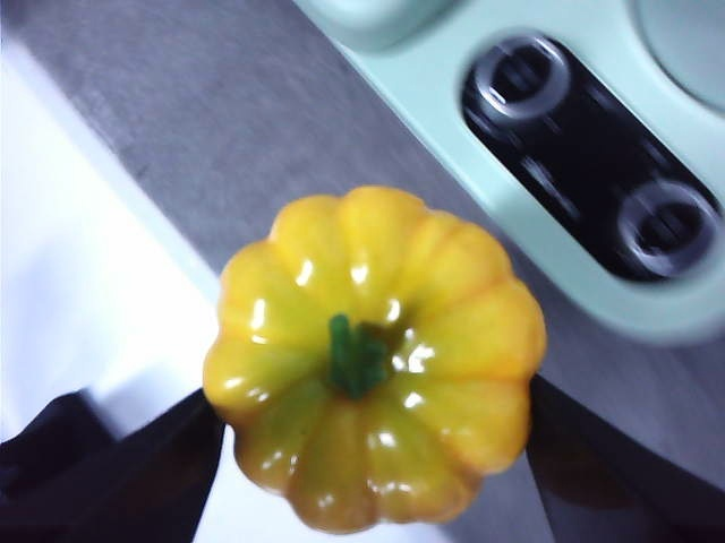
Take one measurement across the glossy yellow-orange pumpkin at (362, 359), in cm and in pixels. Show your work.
Actual span ≈ 6.6 cm
Opposite edges: (220, 332), (528, 392)
Span in pixels = sqrt((528 - 220)^2 + (392 - 332)^2) = 314 px
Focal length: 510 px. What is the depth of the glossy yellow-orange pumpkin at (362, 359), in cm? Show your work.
Depth = focal length * actual span / span in pixels = 510 * 6.6 / 314 = 10.7 cm
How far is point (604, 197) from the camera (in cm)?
21.6
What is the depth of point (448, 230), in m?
0.11
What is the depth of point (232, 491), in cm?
31.7
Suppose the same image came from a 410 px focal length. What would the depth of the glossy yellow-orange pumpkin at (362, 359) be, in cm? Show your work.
Depth = focal length * actual span / span in pixels = 410 * 6.6 / 314 = 8.6 cm
